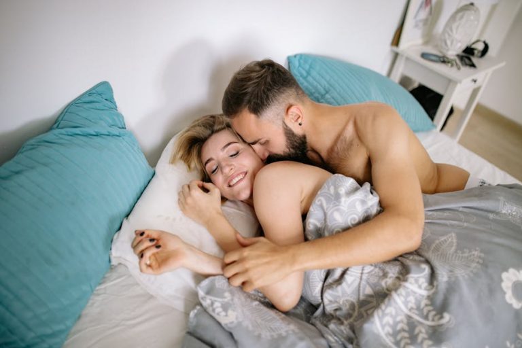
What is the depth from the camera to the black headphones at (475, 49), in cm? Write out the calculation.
Edge pixels: (462, 50), (488, 50)
Actual size across the view ≈ 17.1 cm
Size in the image = 488 - 462 = 26 px
Focal length ≈ 320 px
Distance from the camera = focal length · actual size / size in the image = 320 · 17.1 / 26 = 210.5 cm
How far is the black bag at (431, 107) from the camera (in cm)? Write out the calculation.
Edge pixels: (412, 88), (445, 126)
Actual size across the view ≈ 34.2 cm
Size in the image = √((445 - 412)² + (126 - 88)²) = 50 px
Distance from the camera = focal length · actual size / size in the image = 320 · 34.2 / 50 = 218.9 cm
